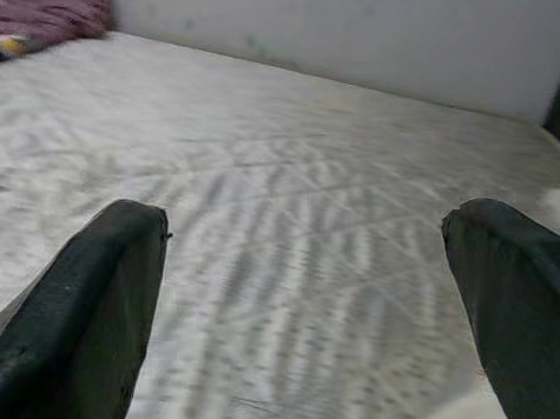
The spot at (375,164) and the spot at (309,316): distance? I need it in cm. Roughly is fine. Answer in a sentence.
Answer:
In the real scene, the spot at (375,164) and the spot at (309,316) are separated by 43 centimeters, point to point.
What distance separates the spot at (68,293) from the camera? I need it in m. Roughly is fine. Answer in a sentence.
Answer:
Seen from the camera, the spot at (68,293) lies at a depth of 0.06 meters.
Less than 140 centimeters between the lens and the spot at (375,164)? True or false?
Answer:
true
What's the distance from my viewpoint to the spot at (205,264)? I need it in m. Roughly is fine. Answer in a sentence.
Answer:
Seen from the camera, the spot at (205,264) lies at a depth of 0.50 meters.
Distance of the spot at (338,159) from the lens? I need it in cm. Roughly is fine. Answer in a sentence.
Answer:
Looking through the camera, the spot at (338,159) is about 82 centimeters away.
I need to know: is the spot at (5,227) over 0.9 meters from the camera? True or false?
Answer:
false
